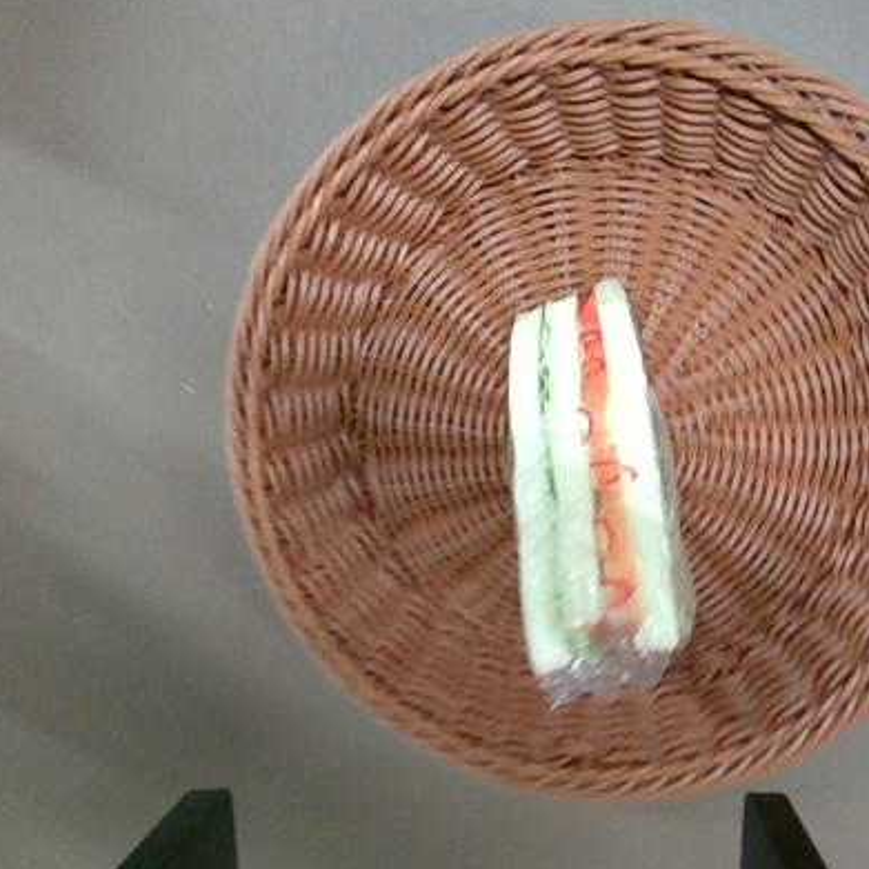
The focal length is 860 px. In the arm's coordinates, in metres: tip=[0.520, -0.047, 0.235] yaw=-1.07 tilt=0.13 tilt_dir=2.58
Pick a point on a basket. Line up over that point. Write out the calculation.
Basket: pixel (776, 430)
Going straight down, the gripper lands at: (557, 616)
Error right in the picture ≈ 0.080 m
Error up in the picture ≈ 0.048 m
Picture right, in the arm's axes = (cos(yaw), sin(yaw)) = (cos(-1.07), sin(-1.07)) = (0.480, -0.877)
Picture up, in the arm's axes = (-sin(yaw), cos(yaw)) = (0.877, 0.480)
Move = error right × picture right + error up × picture up = 0.080 × (0.480, -0.877) + 0.048 × (0.877, 0.480) = (0.080, -0.047) m
New position = tip + move = (0.520, -0.047) + (0.080, -0.047) = (0.600, -0.094) m
Length of the move = √(0.080² + (-0.047)²) = 0.093 m
Lined up already (within 0.02 m)? 0.093 ≥ 0.02, so no
